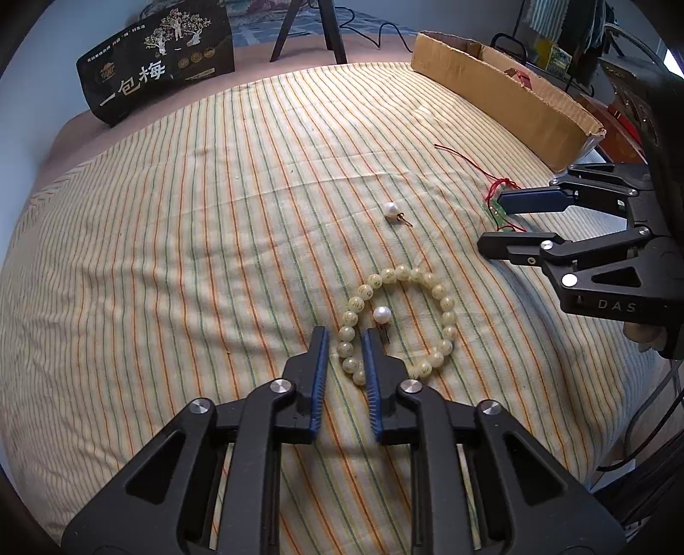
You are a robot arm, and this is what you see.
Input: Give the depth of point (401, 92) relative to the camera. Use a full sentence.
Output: The distance between the lens and point (401, 92) is 24.0 centimeters.
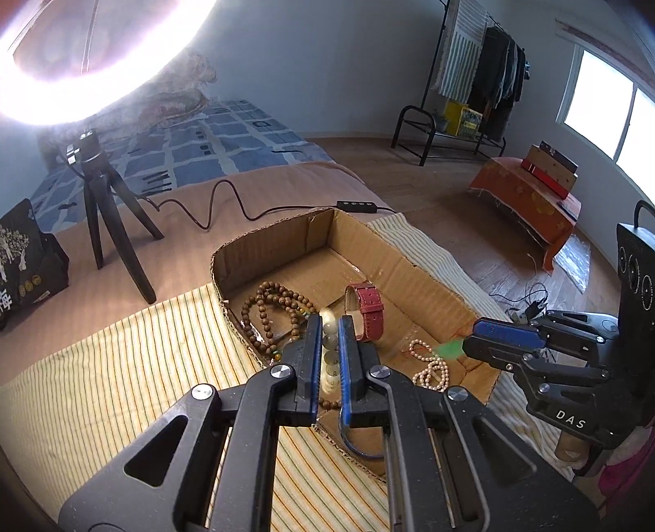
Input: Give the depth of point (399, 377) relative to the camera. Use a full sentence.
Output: The distance between the lens and point (399, 377) is 7.6 centimeters.
